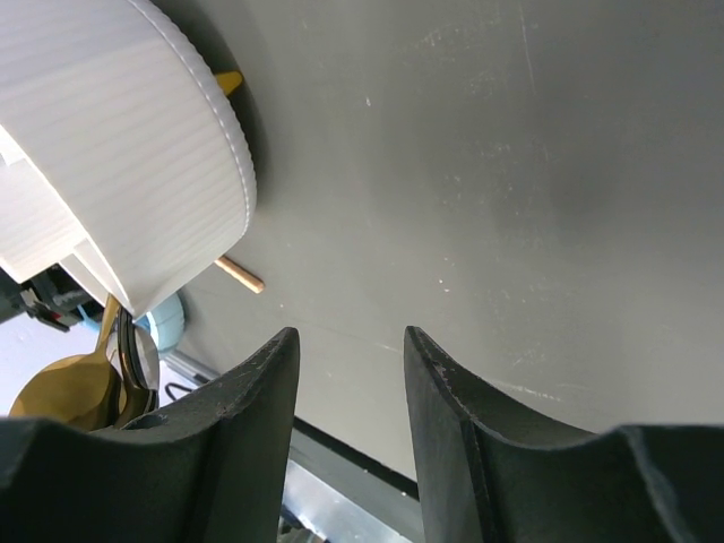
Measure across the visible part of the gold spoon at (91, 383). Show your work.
Actual size: about 2.8 cm
Opposite edges: (64, 358), (117, 407)
Apparent size = sqrt((117 - 64)^2 + (407 - 358)^2) = 72 px
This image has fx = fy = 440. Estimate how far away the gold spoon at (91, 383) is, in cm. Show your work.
Distance = focal length * actual size / apparent size = 440 * 2.8 / 72 = 17.1 cm
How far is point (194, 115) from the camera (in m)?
0.181
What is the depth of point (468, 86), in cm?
13.6
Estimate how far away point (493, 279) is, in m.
0.180
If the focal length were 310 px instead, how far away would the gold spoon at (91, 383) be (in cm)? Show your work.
Distance = focal length * actual size / apparent size = 310 * 2.8 / 72 = 12.1 cm
